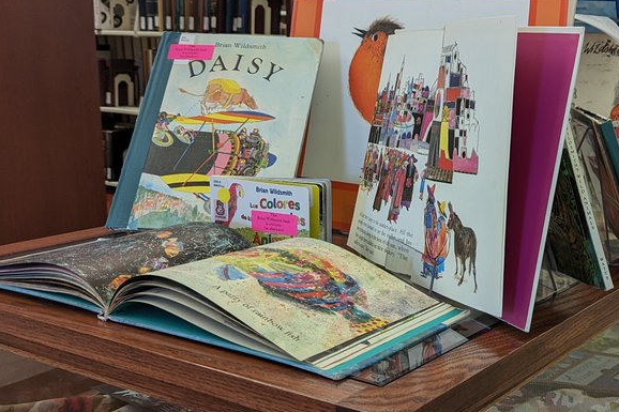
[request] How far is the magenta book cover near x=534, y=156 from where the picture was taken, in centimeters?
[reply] About 114.2 centimeters.
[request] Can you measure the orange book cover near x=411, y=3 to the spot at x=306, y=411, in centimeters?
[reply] About 63.0 centimeters.
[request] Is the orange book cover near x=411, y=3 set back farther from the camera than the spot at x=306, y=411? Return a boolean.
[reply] True
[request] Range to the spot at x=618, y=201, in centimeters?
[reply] About 130.2 centimeters.
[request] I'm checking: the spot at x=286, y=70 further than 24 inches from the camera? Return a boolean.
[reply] True
